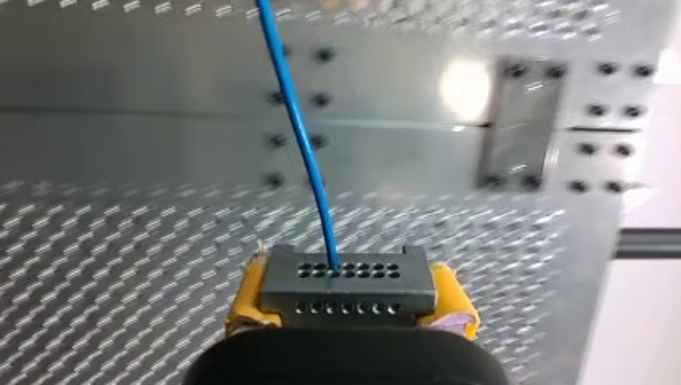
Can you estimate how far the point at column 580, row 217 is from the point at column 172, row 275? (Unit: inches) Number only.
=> 13.0
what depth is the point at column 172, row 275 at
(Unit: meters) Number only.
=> 0.379
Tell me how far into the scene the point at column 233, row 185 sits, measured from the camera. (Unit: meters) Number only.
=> 0.363
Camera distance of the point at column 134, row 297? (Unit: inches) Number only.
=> 15.0
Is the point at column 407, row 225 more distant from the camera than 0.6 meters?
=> No.
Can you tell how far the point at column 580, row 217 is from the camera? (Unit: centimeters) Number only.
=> 39.8
